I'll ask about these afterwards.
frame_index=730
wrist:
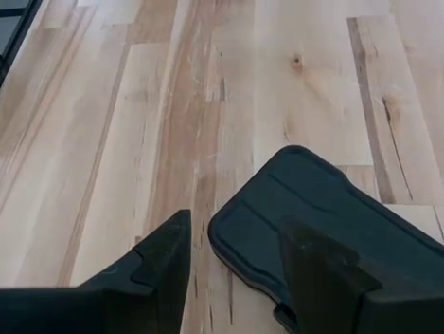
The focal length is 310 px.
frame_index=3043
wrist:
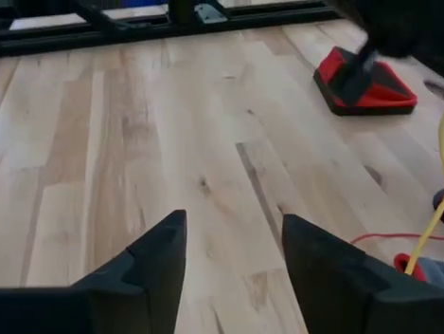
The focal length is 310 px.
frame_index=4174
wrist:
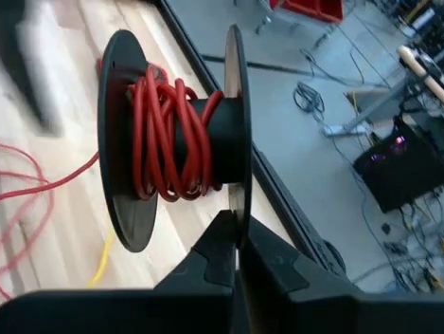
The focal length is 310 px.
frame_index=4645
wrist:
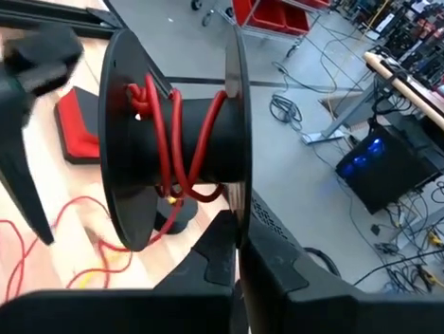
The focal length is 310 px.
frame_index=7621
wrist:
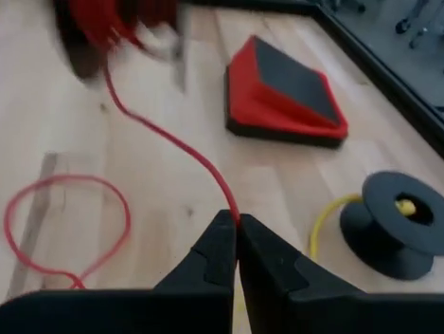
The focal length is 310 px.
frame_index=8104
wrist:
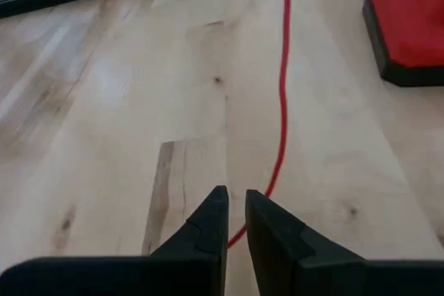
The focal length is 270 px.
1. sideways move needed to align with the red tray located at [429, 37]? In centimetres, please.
right 11.0 cm
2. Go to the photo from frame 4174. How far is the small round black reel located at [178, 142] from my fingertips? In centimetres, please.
3.5 cm
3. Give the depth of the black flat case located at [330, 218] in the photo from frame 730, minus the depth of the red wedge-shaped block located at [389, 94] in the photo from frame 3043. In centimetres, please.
-21.4 cm
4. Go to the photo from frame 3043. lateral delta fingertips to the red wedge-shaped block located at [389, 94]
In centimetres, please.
right 22.7 cm
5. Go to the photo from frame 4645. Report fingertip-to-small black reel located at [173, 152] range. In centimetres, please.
3.4 cm
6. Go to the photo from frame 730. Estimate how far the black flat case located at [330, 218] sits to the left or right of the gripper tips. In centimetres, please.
right 6.4 cm
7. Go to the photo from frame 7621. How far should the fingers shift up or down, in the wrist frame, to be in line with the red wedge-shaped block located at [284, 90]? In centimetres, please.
up 2.9 cm
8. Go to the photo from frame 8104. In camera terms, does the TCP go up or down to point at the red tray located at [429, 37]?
up
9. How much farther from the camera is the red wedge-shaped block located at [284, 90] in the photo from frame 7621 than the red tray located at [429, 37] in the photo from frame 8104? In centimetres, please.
11.1 cm
